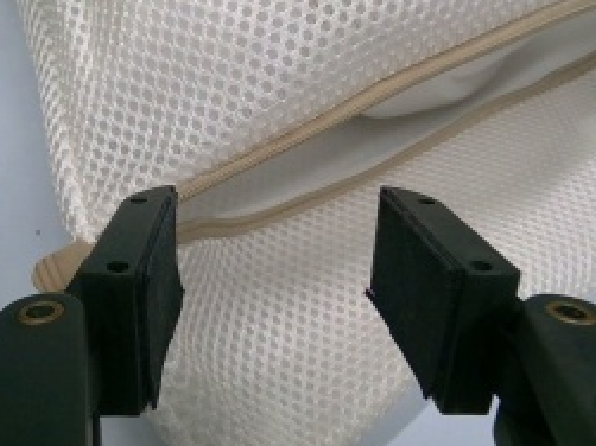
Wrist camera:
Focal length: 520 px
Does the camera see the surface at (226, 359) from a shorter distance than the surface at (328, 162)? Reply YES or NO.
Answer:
YES.
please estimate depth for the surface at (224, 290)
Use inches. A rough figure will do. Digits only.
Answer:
6
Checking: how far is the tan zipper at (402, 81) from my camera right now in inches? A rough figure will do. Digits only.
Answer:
6
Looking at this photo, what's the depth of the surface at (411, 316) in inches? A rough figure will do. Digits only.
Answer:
4
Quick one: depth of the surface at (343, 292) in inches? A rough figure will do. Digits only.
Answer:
6
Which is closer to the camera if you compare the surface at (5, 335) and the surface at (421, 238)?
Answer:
surface at (5, 335)
